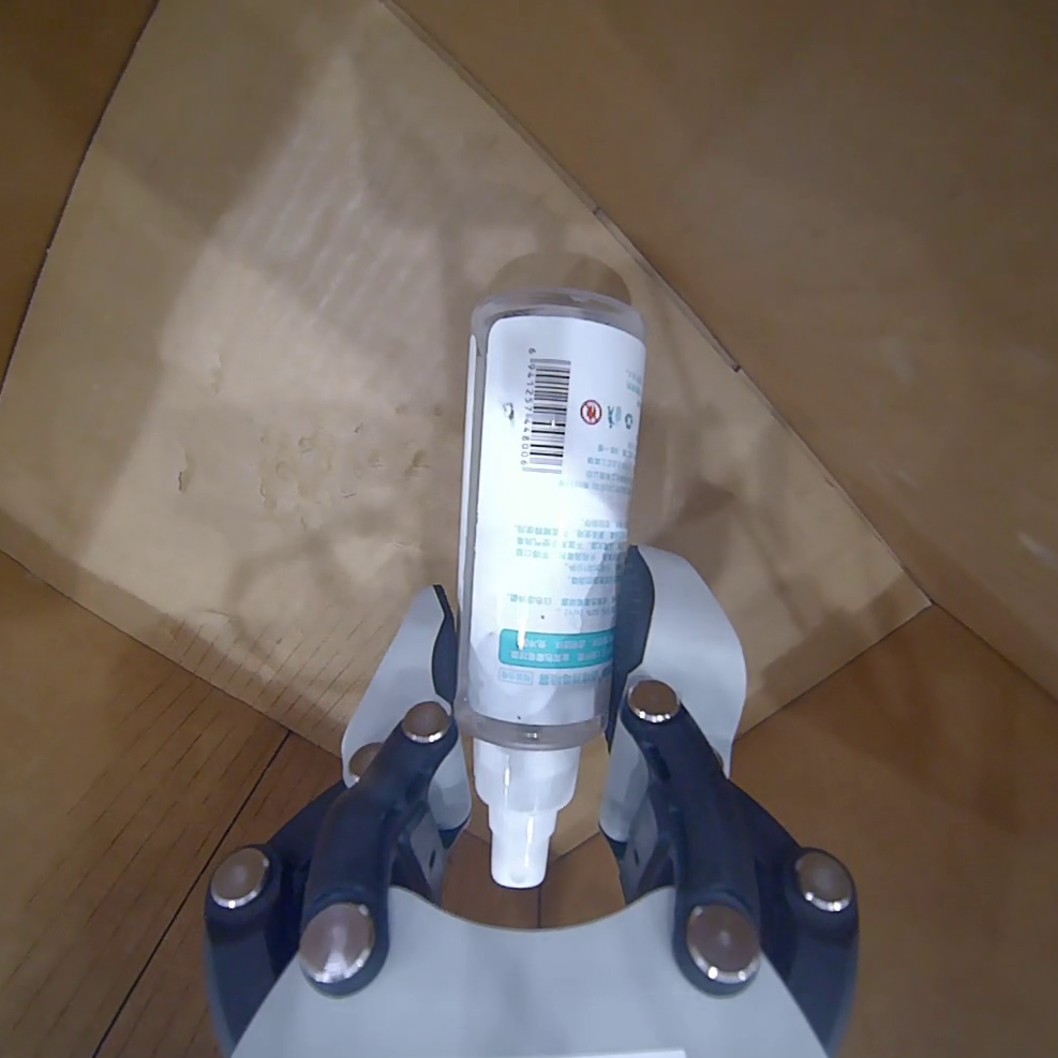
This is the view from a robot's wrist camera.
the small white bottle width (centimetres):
3.2
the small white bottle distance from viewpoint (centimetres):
9.3
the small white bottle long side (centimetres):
13.3
